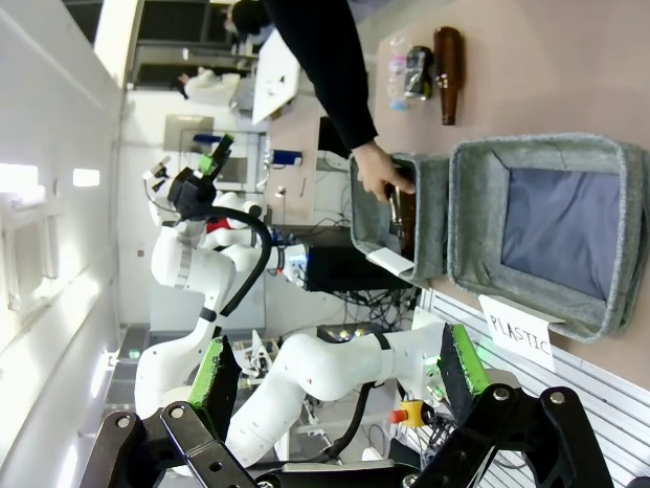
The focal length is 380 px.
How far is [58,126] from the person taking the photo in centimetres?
259.6

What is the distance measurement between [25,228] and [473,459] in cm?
295.5

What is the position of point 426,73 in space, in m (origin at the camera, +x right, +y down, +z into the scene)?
(0.208, -0.349, 0.713)

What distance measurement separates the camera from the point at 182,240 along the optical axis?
0.753 metres

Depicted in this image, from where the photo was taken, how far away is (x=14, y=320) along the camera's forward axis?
1850 mm

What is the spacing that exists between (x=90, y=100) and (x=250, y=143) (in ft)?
7.476

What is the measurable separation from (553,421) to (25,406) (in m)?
2.721

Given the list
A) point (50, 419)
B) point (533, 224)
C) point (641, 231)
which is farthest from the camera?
point (50, 419)

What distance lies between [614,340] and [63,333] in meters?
3.431

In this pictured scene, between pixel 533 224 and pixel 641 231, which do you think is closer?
pixel 641 231

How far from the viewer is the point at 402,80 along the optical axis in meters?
0.790

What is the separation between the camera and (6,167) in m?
1.802

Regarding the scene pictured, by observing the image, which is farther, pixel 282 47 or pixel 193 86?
pixel 193 86

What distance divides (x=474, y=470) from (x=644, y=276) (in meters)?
0.430

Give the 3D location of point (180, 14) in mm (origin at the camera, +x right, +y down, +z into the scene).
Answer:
(-1908, -3044, 4163)

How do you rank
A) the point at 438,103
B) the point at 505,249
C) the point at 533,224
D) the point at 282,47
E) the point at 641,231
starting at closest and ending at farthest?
the point at 641,231, the point at 533,224, the point at 505,249, the point at 438,103, the point at 282,47

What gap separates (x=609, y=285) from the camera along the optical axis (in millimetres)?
377

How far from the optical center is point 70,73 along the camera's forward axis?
104.75 inches

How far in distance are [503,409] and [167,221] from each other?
74.5 cm

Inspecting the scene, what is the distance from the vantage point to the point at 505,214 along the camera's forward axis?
1.805ft

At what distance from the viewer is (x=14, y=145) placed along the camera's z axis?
6.131ft

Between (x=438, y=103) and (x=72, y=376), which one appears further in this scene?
(x=72, y=376)

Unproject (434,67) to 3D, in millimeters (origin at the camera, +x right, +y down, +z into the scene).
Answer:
(227, -366, 713)
